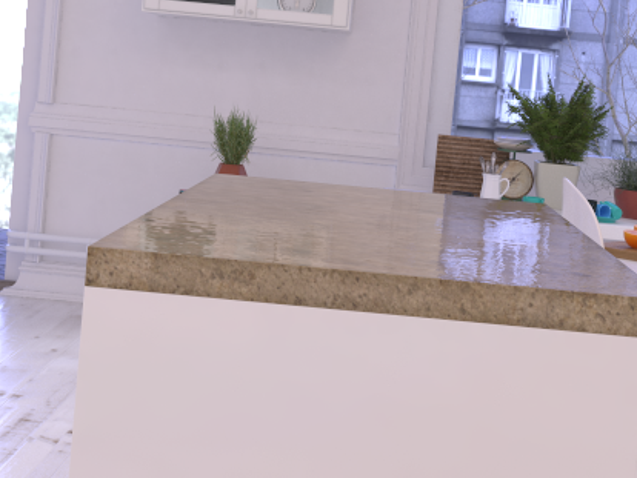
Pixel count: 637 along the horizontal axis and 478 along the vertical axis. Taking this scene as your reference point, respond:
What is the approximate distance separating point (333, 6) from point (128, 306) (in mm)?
3910

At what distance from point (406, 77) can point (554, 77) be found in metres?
3.52

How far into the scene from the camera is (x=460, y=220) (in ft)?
7.19

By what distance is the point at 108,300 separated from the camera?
154 centimetres

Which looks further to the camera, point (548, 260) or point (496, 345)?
point (548, 260)

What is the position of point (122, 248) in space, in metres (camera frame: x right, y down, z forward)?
(-0.22, 0.01, 1.54)

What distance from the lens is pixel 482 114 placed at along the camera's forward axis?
29.7ft

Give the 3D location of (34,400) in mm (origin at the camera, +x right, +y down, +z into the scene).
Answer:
(-850, 481, 4176)

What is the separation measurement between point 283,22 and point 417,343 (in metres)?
3.94

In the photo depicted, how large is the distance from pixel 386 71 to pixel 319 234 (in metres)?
3.97

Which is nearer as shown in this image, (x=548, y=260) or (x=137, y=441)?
(x=137, y=441)

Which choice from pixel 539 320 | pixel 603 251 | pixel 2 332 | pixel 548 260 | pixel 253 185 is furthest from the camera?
pixel 2 332

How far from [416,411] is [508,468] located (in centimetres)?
12

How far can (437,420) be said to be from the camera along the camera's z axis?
1.54 meters

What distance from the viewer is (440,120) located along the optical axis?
5.78 m

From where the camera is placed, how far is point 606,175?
522cm

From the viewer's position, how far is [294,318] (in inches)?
60.4

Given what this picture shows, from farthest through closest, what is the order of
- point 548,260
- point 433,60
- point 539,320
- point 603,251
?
point 433,60 → point 603,251 → point 548,260 → point 539,320

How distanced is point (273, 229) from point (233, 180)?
0.73 metres

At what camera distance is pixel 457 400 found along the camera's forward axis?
1539 millimetres

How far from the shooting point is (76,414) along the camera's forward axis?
156 centimetres

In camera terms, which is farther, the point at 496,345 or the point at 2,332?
the point at 2,332

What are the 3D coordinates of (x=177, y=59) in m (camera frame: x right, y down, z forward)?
(-0.60, -0.76, 5.76)
